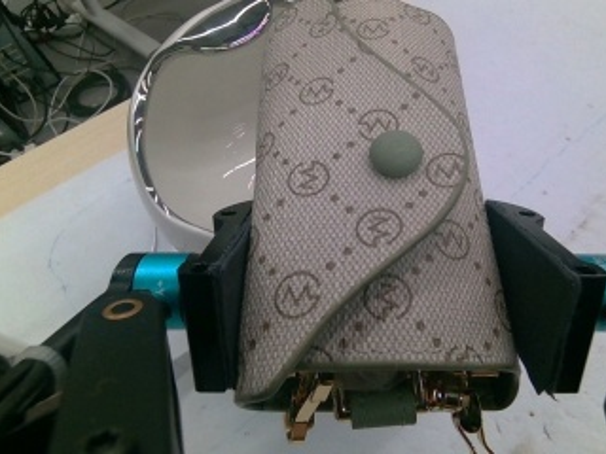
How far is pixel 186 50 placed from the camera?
0.158 metres

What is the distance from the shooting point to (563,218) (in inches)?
8.82

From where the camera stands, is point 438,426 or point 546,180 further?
point 546,180

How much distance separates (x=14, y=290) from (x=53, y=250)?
0.096 feet

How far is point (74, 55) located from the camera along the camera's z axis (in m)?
1.467

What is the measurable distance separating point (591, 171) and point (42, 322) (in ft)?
1.089

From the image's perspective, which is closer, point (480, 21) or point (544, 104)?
point (544, 104)

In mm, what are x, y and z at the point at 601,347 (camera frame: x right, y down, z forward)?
(144, 58, 185)

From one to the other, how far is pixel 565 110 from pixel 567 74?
38 mm

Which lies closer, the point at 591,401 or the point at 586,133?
the point at 591,401

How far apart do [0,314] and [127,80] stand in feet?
4.230

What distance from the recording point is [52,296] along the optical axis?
0.245 m

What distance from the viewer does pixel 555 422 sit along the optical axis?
173mm

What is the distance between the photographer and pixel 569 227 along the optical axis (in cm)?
22.0

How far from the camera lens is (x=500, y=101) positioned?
27.7cm

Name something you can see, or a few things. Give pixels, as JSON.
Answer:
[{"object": "grey monogram key pouch", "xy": [362, 207]}, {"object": "bowl", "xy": [192, 171]}]

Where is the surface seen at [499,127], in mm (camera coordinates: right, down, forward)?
(131, -67, 265)

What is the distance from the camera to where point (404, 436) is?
0.590 feet
